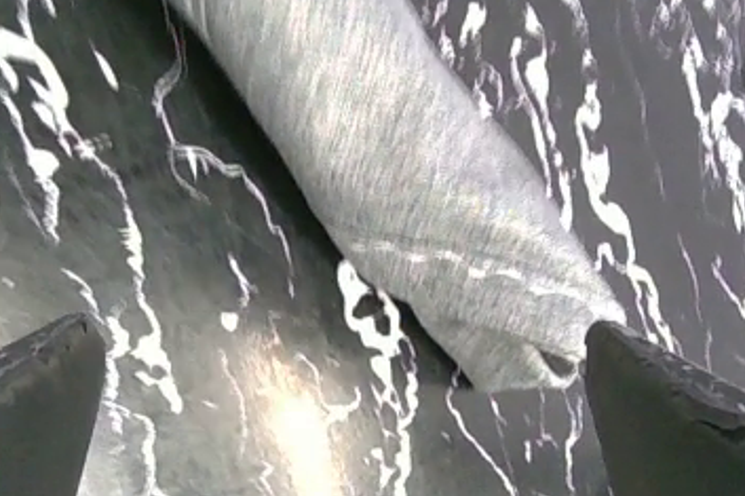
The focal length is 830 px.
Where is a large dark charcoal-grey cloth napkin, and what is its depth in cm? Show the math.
Location: (421, 188)
Opposite edges: (265, 132), (419, 24)
Size in the image = √((419 − 265)² + (132 − 24)²) = 188 px
True size ≈ 6.6 cm
Depth = focal length × true size / size in the image = 830 × 6.6 / 188 = 29.1 cm
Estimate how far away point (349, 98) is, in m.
0.274
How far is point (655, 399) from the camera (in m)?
0.118
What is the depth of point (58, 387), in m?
0.124
